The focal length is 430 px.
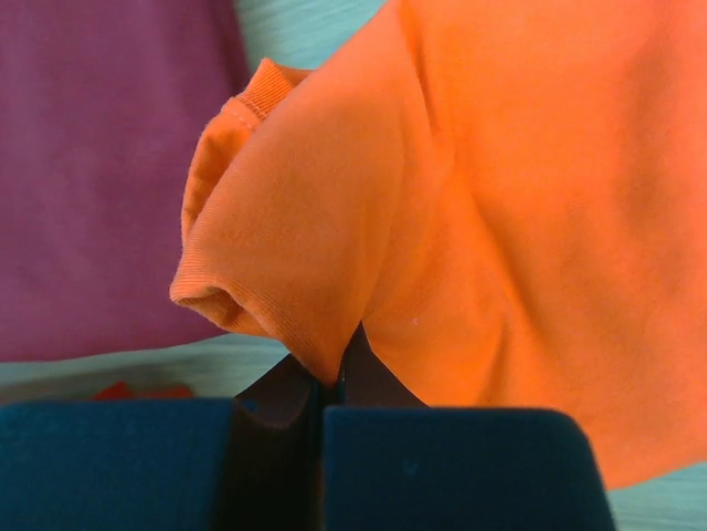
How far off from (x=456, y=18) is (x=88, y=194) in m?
0.174

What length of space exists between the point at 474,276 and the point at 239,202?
9.9 cm

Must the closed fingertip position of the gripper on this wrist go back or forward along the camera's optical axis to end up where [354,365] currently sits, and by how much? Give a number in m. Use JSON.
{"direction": "back", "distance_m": 0.051}

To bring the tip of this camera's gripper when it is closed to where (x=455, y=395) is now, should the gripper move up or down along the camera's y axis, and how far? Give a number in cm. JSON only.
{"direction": "down", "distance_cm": 3.0}

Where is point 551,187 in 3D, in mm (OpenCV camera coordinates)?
(73, -31, 162)

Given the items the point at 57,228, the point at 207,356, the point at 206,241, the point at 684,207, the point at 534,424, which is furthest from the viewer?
the point at 207,356

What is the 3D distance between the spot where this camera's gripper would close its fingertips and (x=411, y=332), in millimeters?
30

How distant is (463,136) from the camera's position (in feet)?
0.544

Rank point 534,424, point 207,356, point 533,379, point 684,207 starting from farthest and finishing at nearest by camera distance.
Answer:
point 207,356 > point 533,379 > point 684,207 > point 534,424

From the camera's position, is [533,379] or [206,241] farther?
[533,379]

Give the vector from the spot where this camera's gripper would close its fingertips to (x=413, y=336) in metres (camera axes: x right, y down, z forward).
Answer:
(0.028, 0.006, 0.012)

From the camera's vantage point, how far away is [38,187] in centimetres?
20.8

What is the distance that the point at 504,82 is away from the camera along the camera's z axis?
15.9 centimetres

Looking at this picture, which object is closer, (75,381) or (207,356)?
(207,356)

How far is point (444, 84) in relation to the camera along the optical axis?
0.528 feet

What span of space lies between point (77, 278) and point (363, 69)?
16.2cm

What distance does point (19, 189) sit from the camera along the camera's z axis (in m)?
0.212

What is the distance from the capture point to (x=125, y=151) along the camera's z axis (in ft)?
0.617

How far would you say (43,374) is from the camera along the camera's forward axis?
11.07 inches

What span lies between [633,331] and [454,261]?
0.230 feet

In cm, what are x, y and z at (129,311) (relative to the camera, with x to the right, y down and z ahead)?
(-10.4, 1.9, 19.8)

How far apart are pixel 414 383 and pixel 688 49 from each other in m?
0.145

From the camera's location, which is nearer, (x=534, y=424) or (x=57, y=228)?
(x=534, y=424)

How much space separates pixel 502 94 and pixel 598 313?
89 millimetres

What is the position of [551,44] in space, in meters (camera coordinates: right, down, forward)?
(0.069, -0.080, 0.151)

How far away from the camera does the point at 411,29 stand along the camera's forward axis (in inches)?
6.16

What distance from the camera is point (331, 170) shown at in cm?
11.5
